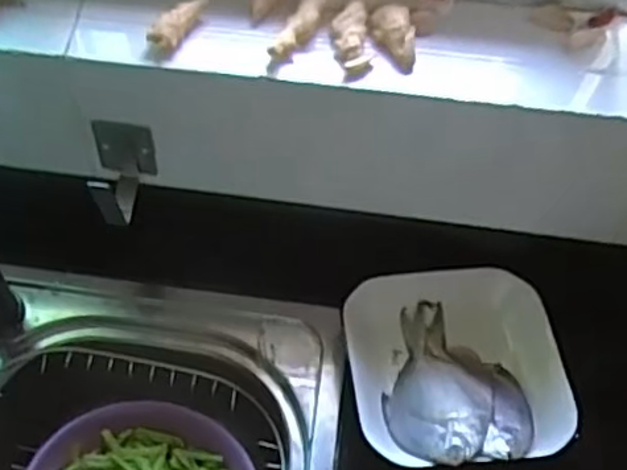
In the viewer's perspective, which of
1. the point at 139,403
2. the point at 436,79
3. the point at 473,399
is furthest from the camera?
the point at 139,403

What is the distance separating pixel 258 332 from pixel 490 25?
1.055 ft

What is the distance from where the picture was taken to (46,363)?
2.292 feet

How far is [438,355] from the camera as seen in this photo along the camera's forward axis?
69.1 cm

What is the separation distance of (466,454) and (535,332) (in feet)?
0.47

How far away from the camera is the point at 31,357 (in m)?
0.69

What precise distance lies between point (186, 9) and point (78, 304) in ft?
0.98

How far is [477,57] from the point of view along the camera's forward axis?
1.973 ft

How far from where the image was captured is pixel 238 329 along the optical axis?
0.72 m

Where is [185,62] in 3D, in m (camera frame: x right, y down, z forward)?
(-0.097, -0.128, 0.585)

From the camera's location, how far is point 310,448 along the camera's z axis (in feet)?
2.13

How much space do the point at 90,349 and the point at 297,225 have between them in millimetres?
235

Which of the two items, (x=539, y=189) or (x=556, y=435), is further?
(x=539, y=189)

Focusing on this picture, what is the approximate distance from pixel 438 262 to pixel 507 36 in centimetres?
24.1

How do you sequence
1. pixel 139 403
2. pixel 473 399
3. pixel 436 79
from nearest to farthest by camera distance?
pixel 436 79 → pixel 473 399 → pixel 139 403

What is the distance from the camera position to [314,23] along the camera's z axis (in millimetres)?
589

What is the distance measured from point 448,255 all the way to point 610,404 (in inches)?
7.78

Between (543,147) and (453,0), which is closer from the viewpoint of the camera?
(453,0)

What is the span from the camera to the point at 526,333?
693 millimetres

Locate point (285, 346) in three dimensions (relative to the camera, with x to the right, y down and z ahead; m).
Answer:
(-0.026, 0.103, 0.703)

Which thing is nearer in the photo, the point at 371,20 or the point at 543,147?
the point at 371,20

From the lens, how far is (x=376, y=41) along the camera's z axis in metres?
0.59

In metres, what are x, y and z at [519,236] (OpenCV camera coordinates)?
(0.193, 0.004, 0.757)
